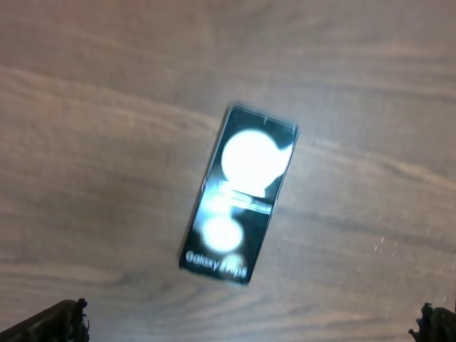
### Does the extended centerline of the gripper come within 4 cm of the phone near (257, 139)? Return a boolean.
true

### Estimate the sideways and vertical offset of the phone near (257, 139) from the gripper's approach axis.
right 0.1 cm / down 2.7 cm

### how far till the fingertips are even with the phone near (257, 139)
around 25.3 cm

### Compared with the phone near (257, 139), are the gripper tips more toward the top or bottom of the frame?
bottom

